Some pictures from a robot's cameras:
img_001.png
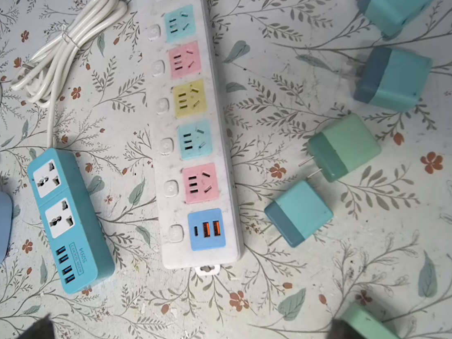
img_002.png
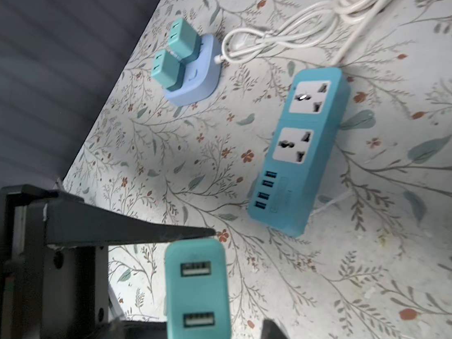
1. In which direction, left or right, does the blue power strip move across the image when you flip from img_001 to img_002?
Right
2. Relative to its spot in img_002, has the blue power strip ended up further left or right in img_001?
Left
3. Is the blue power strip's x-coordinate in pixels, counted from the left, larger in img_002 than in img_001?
Yes
